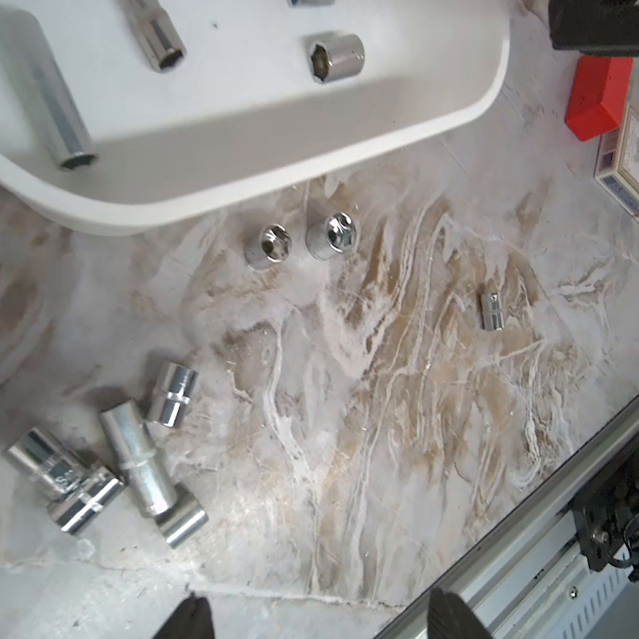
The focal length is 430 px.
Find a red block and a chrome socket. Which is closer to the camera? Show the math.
Red block: at (603, 75), depth ≈ 32.9 cm
Chrome socket: at (27, 56), depth ≈ 15.4 cm
Comparison: 15.4 < 32.9
Closer to the camera: chrome socket
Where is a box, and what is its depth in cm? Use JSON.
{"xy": [632, 157], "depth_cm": 36.3}
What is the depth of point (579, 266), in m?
0.362
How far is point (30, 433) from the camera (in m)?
0.161
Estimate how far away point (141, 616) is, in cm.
19.5
